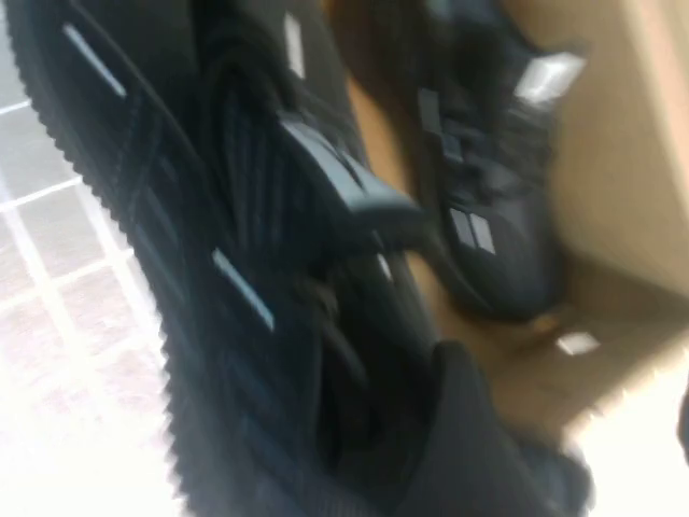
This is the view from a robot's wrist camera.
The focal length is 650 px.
- How far off is the twin black sneaker located at (484, 205) from whoever took this picture (cm)?
= 40.6
- Is the surface at (506, 40) less than 16 centimeters from the camera? Reply YES or NO.
= NO
- I want to know how far the surface at (474, 39) is from the camera. Give it in cm.
= 38.5
- Give me the depth of the surface at (506, 88). Give it in cm.
= 37.2
